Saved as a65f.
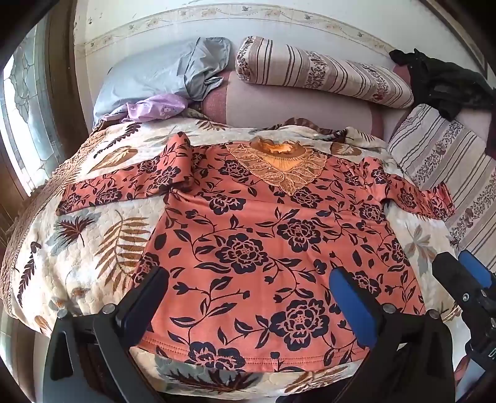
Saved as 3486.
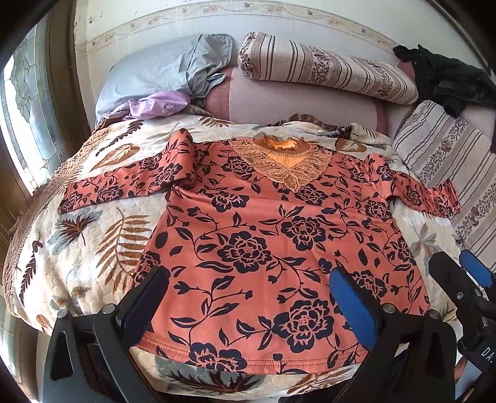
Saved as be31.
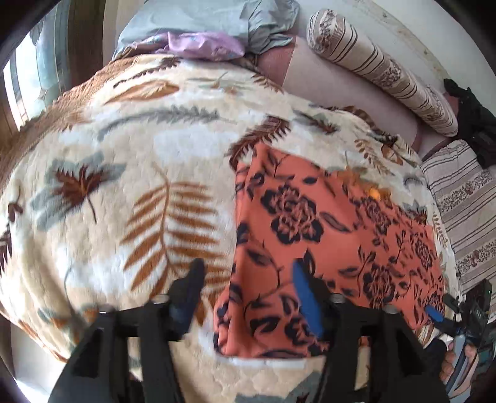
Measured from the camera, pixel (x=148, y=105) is 29 centimetres away.
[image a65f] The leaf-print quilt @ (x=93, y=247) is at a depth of 25 centimetres.
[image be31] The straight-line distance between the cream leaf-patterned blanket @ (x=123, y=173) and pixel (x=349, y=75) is 70 centimetres.
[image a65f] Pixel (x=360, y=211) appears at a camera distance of 37 centimetres.
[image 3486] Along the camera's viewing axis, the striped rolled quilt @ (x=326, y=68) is 45 centimetres out.
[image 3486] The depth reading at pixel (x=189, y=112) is 61 centimetres.
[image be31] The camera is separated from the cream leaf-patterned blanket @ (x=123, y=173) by 20 centimetres.
